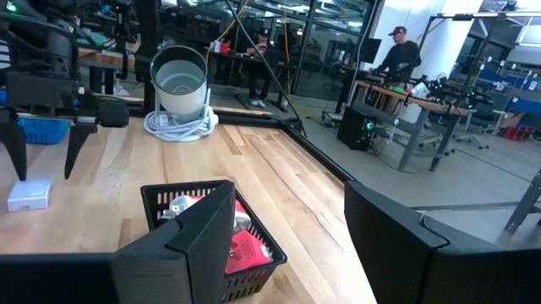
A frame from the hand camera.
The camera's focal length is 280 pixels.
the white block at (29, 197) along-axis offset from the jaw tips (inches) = 7
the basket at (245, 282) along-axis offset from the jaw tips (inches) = 4
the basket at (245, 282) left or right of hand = left
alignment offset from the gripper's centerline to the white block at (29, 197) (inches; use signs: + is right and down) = [-12, 4]
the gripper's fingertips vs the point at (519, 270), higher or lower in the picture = higher
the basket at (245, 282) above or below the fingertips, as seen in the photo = below
